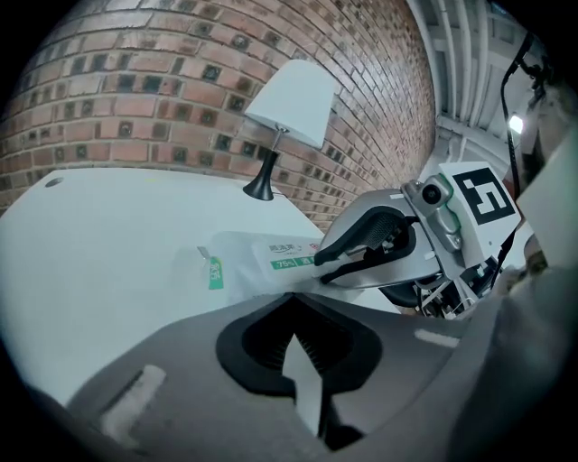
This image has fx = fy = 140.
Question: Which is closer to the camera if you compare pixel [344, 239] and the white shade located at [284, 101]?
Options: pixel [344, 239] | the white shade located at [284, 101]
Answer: pixel [344, 239]

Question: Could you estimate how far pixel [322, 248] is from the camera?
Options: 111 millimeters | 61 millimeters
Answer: 111 millimeters

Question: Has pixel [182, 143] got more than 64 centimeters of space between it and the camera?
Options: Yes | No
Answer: No

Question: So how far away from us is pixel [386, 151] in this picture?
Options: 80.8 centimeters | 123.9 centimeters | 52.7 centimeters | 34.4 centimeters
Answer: 80.8 centimeters

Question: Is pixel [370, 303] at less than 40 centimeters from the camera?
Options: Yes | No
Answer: Yes

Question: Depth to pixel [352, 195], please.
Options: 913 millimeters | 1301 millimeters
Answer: 913 millimeters

